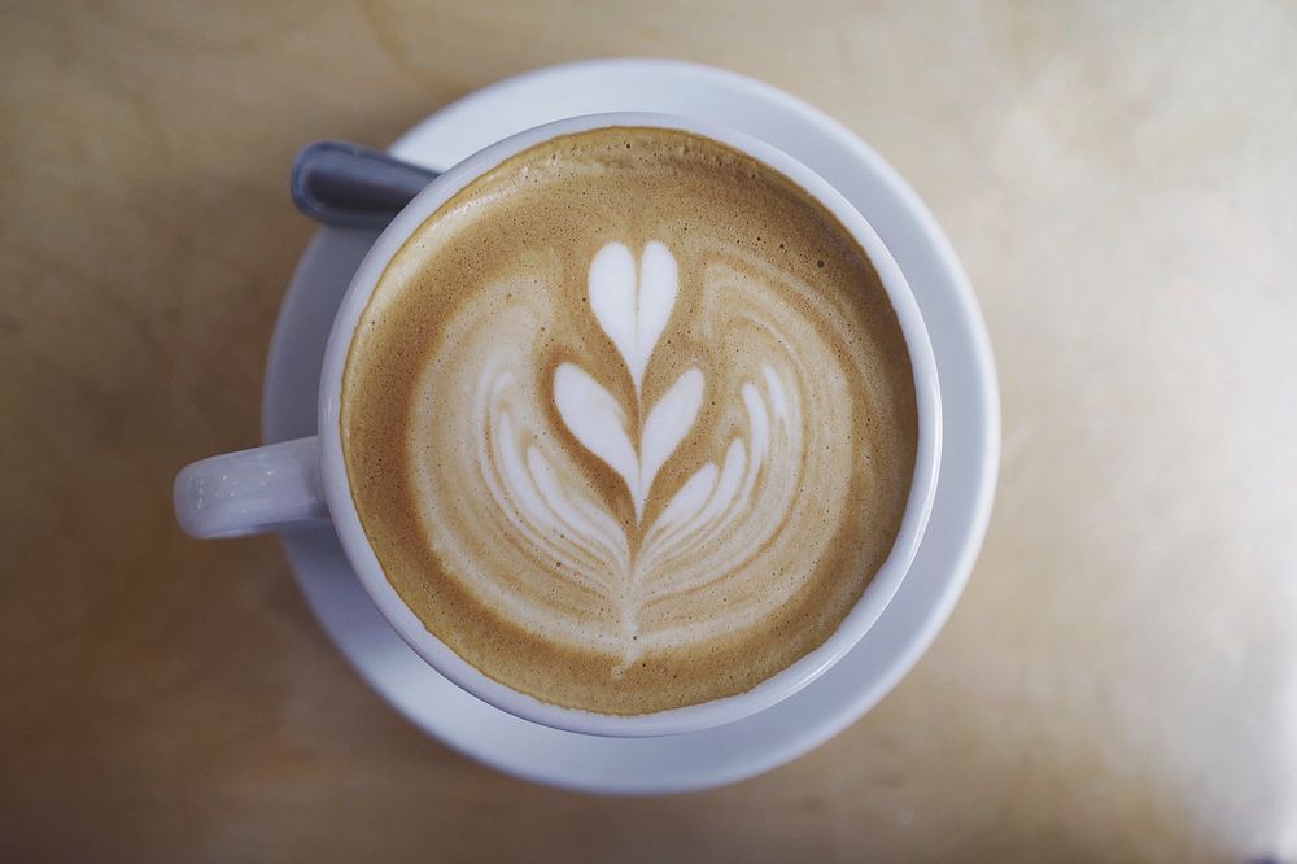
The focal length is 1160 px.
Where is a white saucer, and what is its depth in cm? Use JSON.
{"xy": [912, 594], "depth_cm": 23.5}
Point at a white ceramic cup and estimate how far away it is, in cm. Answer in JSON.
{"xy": [330, 492], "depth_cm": 20.1}
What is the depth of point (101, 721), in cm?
26.2
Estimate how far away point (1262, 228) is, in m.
0.273
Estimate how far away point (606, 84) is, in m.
0.237
